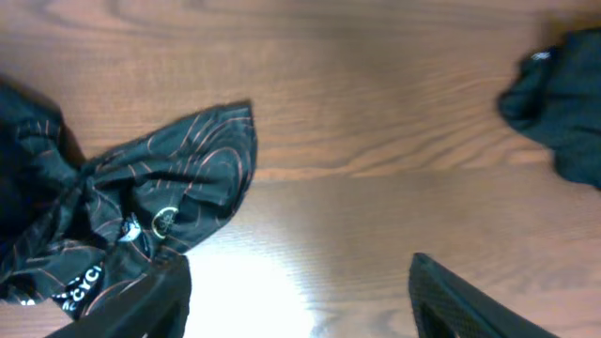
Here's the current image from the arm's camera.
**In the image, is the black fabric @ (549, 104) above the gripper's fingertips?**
Yep.

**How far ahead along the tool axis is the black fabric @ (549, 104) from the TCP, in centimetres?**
Approx. 31 cm.

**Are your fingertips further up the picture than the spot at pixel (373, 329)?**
Yep.

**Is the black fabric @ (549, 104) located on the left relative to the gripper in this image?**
Nope.

